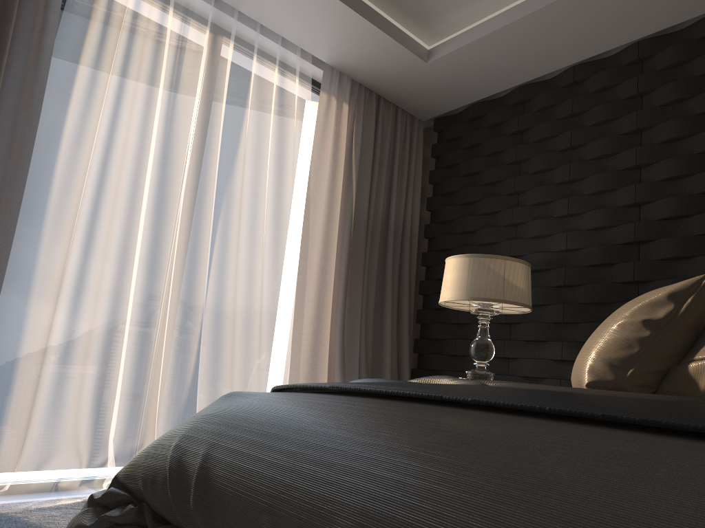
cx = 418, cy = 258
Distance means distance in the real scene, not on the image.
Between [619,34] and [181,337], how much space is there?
2733 millimetres

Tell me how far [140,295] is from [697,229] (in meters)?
2.62

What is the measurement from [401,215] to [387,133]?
1.88 ft

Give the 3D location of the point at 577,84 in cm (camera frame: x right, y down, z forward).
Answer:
(92, -101, 352)

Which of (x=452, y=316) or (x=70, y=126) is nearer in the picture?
(x=70, y=126)

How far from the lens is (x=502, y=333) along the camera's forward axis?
356 centimetres

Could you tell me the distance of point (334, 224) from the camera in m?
3.69

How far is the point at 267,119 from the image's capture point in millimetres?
3413

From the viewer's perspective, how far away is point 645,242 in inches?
118

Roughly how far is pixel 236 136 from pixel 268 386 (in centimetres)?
139

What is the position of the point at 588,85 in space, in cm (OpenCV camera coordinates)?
(96, -98, 343)

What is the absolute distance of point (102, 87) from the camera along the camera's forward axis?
8.86ft

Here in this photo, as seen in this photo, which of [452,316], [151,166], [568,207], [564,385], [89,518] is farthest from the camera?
[452,316]

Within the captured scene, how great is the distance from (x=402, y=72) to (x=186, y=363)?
2.14 meters

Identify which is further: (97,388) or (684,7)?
(684,7)

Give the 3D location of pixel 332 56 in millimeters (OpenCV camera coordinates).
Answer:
(-526, -1226, 3671)

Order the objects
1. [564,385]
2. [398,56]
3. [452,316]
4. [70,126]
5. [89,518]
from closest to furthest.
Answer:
[89,518] < [70,126] < [564,385] < [398,56] < [452,316]

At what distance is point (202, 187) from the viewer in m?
3.09

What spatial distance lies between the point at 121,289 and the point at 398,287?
73.8 inches

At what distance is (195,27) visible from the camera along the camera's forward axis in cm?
311

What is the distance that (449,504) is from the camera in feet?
2.35

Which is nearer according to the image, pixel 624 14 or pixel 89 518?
pixel 89 518

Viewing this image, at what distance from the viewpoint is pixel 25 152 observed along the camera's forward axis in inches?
95.8
